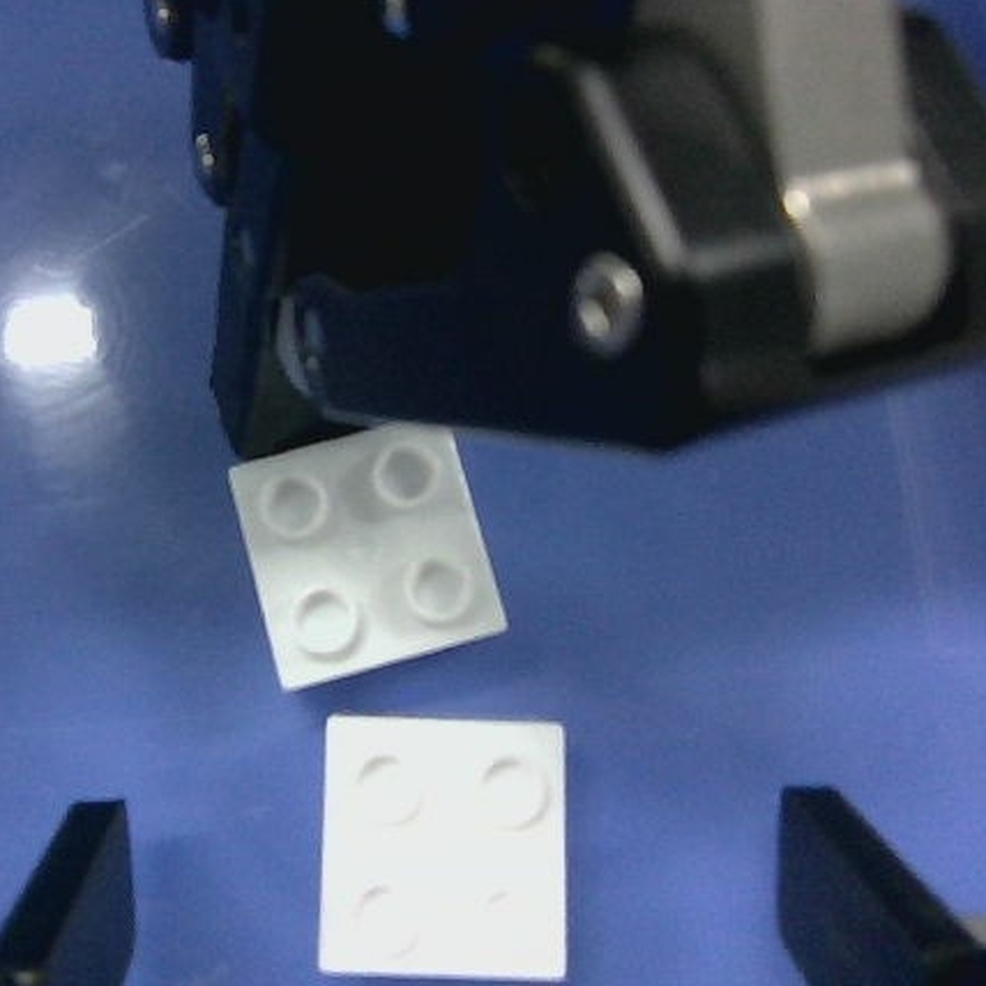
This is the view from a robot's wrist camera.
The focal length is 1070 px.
how much do we translate the arm in the plane at right angles to the fingers to target the white block @ column 443, row 812
=> 2 mm to the left / 10 mm up.
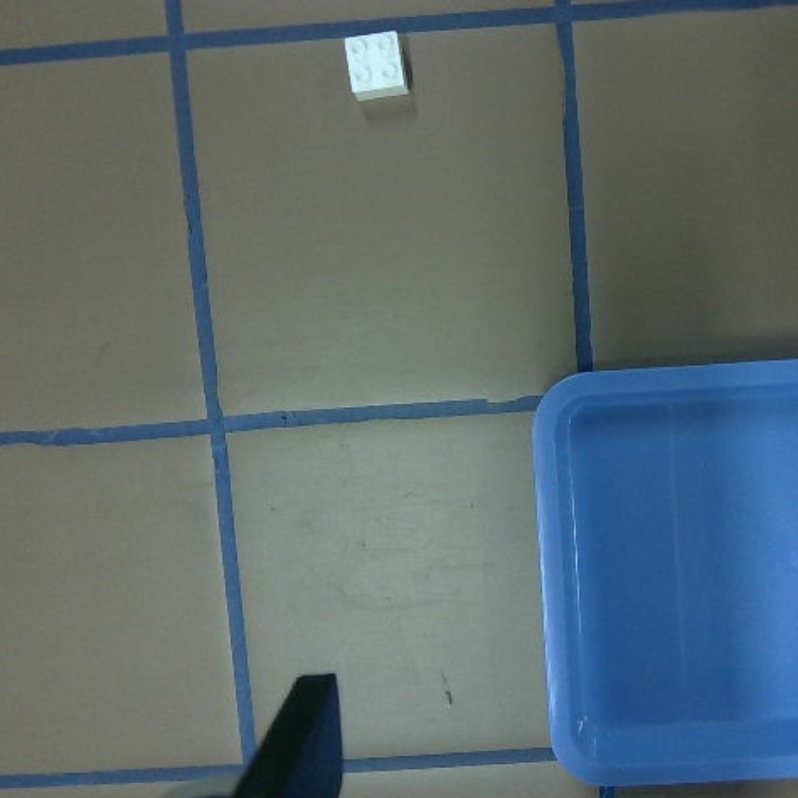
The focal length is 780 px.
how much do we translate the arm in the plane at right angles to the fingers to target the white block @ column 374, row 58
=> 96 mm to the left / 229 mm up.
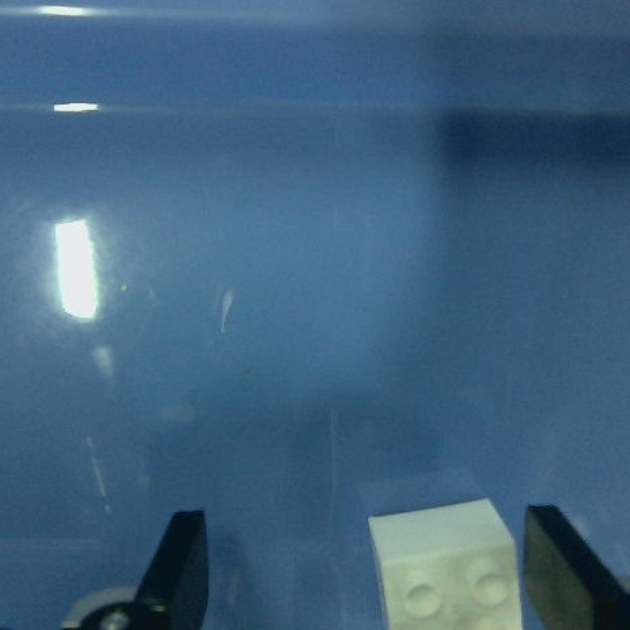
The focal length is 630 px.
how much do we translate the arm in the plane at right angles to the fingers to target the block @ column 447, row 568
=> 19 mm to the right / 2 mm down.
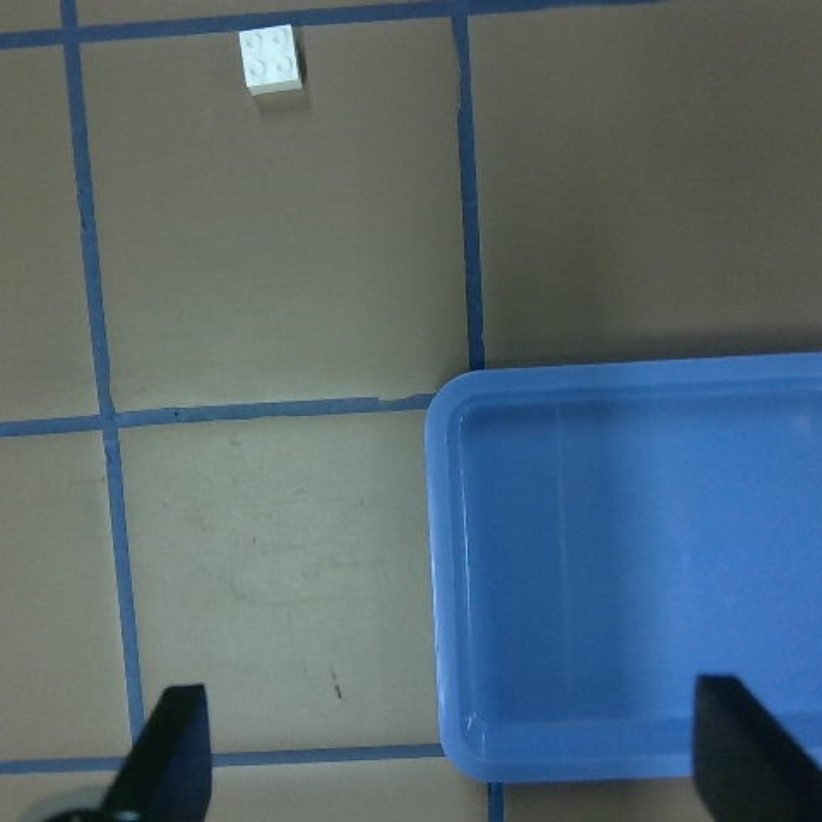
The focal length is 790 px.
how much do we translate the arm in the plane at right angles to the fingers to target the white block @ column 269, row 59
=> 82 mm to the left / 231 mm up.
